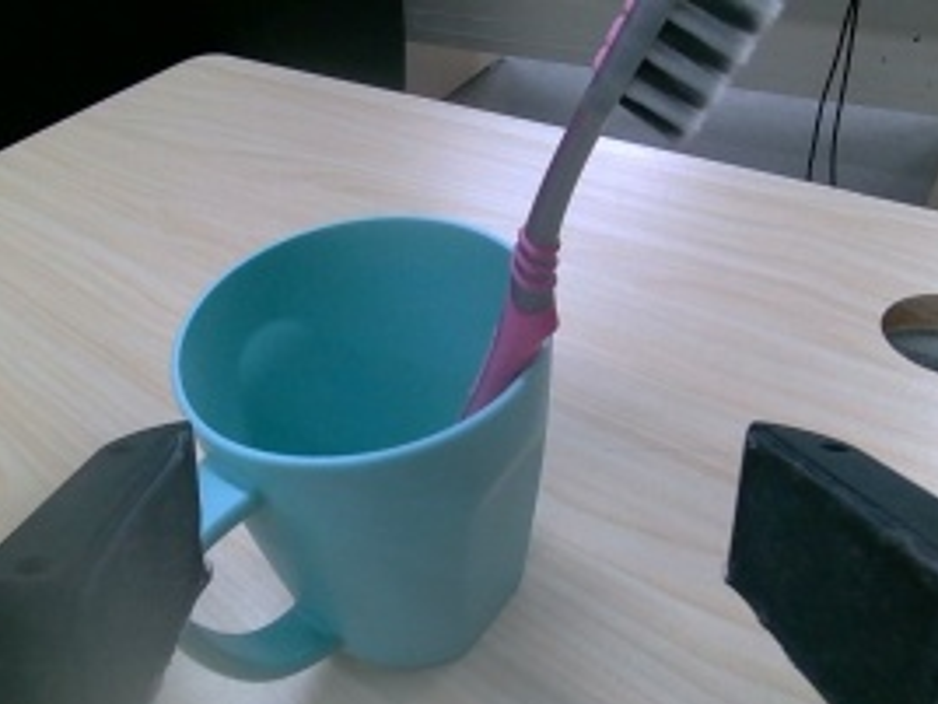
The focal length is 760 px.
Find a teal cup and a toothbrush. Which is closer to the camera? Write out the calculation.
Teal cup: at (379, 492), depth ≈ 14.9 cm
Toothbrush: at (677, 43), depth ≈ 10.6 cm
Compare the depths: 10.6 < 14.9
Closer: toothbrush
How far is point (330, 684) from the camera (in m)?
0.22
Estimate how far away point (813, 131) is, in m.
1.36
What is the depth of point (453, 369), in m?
0.22
